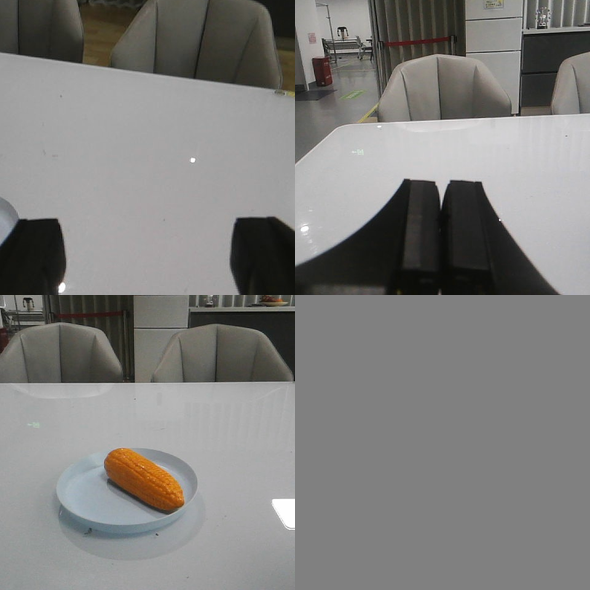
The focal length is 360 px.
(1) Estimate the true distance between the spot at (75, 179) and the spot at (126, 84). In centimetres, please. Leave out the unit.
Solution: 36.2
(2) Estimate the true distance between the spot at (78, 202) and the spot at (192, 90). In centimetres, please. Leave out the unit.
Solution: 46.2
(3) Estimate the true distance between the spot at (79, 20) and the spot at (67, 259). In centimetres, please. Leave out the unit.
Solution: 87.4
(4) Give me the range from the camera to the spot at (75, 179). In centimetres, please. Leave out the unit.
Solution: 60.6
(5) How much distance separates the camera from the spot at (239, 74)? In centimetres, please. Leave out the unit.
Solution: 104.5
